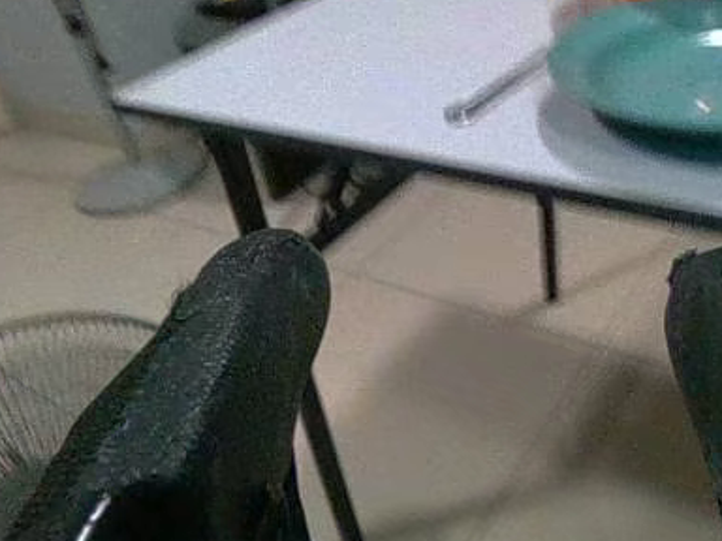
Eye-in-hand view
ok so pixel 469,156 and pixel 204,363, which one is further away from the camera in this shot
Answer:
pixel 469,156
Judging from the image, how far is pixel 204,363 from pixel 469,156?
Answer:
15.7 in
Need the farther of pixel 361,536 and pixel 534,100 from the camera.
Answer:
pixel 361,536
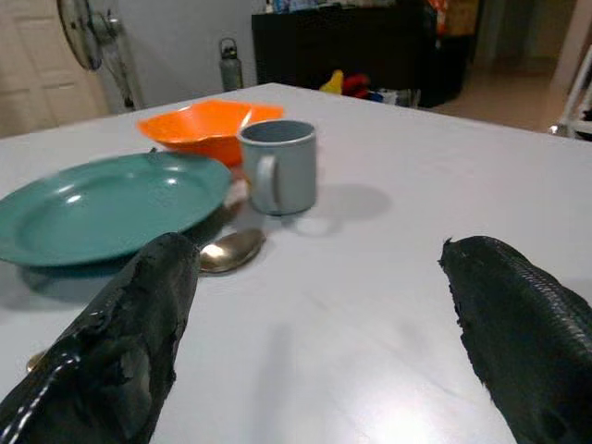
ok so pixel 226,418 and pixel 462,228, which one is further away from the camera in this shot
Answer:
pixel 462,228
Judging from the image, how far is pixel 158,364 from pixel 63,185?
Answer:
16.8 in
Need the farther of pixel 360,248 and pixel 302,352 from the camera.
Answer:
pixel 360,248
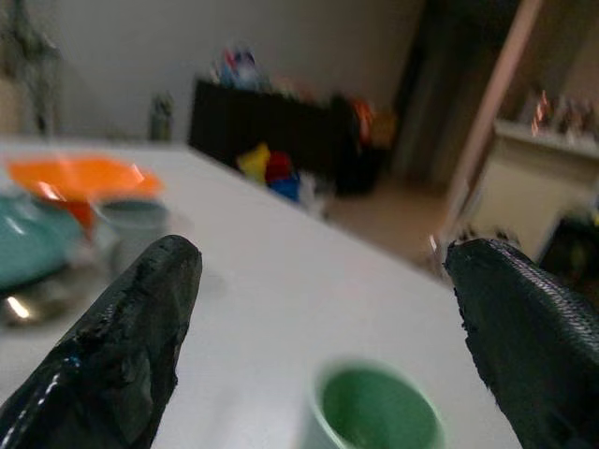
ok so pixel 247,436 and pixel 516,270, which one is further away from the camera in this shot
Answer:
pixel 247,436
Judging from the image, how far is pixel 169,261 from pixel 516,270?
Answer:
2.8 in
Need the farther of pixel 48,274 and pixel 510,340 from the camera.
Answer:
pixel 48,274
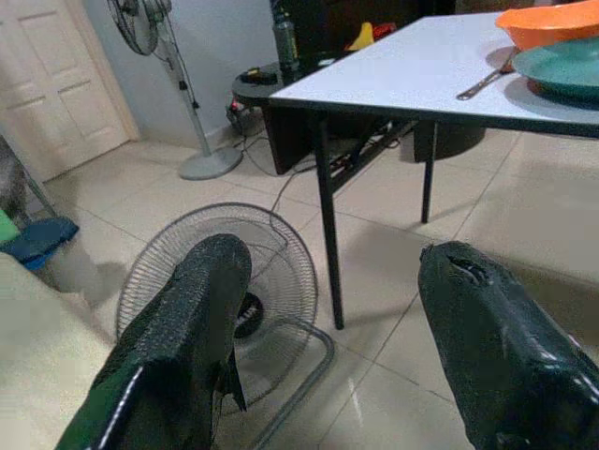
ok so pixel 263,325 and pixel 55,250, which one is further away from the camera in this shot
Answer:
pixel 55,250
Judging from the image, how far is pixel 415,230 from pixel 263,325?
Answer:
30.0 in
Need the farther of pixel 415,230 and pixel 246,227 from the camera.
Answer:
pixel 415,230
